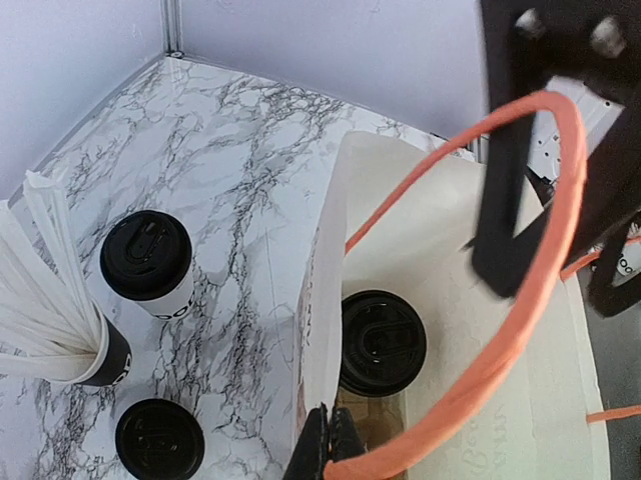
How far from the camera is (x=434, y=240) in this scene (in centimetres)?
25.7

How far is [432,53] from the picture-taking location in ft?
1.775

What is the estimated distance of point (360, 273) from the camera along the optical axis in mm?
294

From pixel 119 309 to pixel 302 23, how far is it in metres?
0.595

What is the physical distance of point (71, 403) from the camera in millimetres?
278

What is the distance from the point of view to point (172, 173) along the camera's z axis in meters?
0.459

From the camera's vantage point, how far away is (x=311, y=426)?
0.079 meters

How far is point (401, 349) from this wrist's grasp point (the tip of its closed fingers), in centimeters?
17.7

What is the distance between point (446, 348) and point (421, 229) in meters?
0.095

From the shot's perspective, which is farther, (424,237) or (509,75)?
(424,237)

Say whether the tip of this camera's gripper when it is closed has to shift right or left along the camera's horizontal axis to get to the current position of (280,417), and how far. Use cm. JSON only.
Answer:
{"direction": "left", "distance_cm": 5.0}

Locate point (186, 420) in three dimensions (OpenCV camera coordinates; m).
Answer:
(-0.136, 0.168, 0.279)

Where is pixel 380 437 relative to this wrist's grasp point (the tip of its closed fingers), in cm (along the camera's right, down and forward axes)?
(5.1, 13.5, 20.1)

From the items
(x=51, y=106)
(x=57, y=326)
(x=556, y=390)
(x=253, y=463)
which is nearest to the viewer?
(x=556, y=390)

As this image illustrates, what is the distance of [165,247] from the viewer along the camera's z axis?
0.269m

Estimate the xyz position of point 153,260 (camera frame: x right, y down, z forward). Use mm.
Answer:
(-147, 12, 262)

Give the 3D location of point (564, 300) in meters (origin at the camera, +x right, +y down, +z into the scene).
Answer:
(0.127, 0.029, 0.148)

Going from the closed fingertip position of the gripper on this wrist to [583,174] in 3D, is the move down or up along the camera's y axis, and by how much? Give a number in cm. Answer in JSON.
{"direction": "up", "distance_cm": 6.7}

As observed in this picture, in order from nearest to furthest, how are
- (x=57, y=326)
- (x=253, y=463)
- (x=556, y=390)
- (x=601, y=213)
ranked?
(x=601, y=213)
(x=556, y=390)
(x=57, y=326)
(x=253, y=463)

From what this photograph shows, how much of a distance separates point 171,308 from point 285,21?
0.581 metres

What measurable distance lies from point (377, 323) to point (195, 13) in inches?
29.47

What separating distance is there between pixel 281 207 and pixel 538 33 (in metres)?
0.419

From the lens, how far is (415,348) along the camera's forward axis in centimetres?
25.9

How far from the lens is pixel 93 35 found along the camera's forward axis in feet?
1.414

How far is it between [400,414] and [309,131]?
1.481 ft

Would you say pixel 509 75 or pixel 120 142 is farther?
pixel 120 142

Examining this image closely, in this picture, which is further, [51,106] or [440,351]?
[51,106]
